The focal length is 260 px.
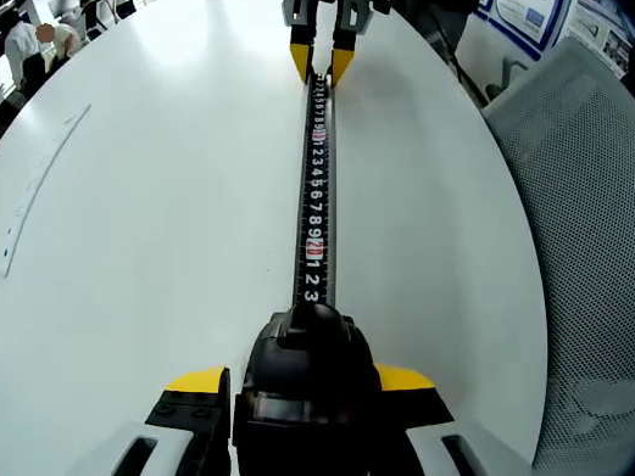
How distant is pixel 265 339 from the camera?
86 mm

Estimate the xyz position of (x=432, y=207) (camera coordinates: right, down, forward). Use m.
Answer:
(0.091, -0.024, 0.190)

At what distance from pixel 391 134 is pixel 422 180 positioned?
0.057 m

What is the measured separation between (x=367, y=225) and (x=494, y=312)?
12.0 centimetres

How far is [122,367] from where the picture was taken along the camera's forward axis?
12.5 centimetres

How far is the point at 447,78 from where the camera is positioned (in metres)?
0.292

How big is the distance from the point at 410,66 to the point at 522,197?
23.4 centimetres

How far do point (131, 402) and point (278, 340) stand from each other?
143 millimetres

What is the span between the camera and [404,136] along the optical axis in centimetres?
22.2

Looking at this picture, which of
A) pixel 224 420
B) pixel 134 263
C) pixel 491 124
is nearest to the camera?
pixel 224 420

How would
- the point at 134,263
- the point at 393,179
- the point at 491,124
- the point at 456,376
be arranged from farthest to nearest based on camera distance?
the point at 491,124, the point at 393,179, the point at 134,263, the point at 456,376

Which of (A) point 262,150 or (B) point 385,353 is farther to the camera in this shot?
(A) point 262,150

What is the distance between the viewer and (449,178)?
20.5cm

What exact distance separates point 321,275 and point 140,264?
13.3cm

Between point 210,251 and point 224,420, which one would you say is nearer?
point 224,420

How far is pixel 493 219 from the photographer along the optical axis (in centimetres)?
19.0

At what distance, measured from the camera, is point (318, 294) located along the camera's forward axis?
0.153 metres

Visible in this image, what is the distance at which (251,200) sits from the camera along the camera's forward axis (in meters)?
0.184

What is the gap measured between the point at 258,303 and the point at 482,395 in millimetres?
170

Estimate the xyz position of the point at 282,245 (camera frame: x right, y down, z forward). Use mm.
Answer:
(-23, 5, 170)

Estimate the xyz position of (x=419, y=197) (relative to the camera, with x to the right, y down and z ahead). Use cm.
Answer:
(8.2, -3.2, 19.3)

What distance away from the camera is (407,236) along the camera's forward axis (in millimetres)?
178

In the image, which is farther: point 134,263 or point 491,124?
point 491,124
